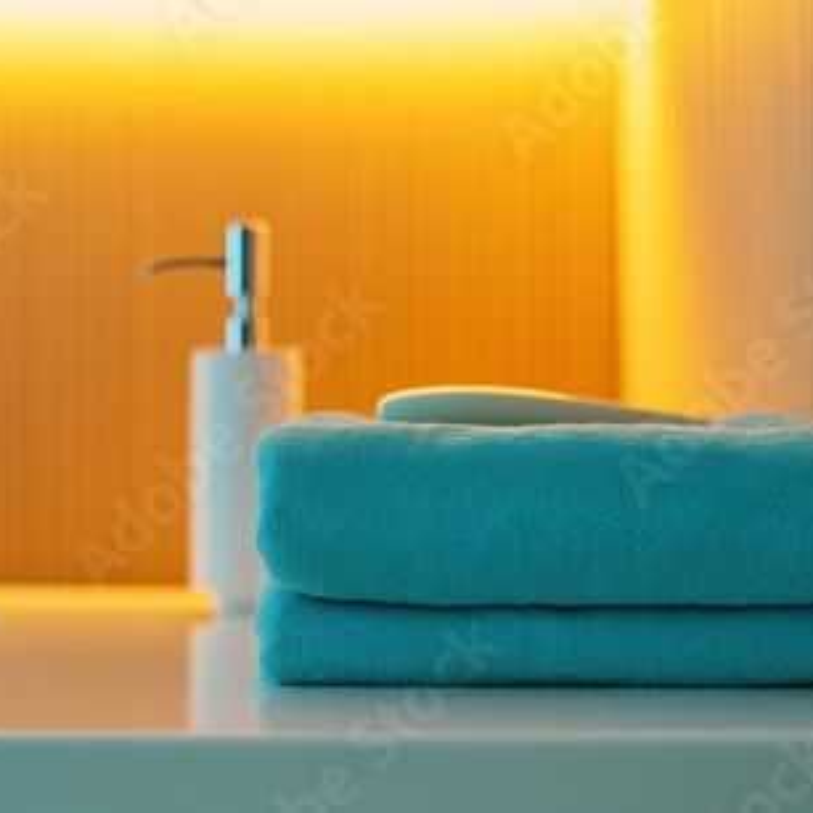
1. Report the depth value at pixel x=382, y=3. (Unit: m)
1.35
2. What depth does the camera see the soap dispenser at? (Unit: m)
1.22
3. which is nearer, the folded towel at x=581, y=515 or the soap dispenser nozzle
folded towel
